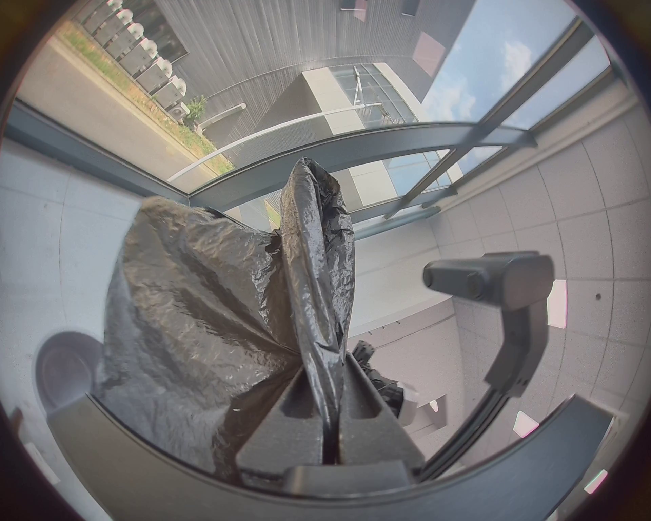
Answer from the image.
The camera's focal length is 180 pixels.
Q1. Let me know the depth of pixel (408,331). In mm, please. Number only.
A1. 3338

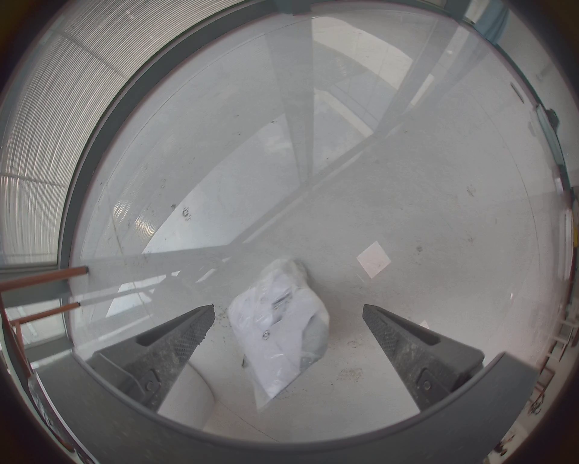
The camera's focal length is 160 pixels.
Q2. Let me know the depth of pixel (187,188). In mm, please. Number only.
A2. 207

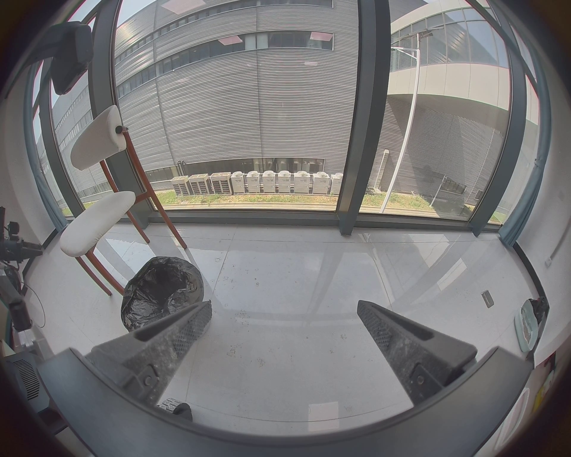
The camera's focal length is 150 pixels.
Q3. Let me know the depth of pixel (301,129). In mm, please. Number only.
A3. 688

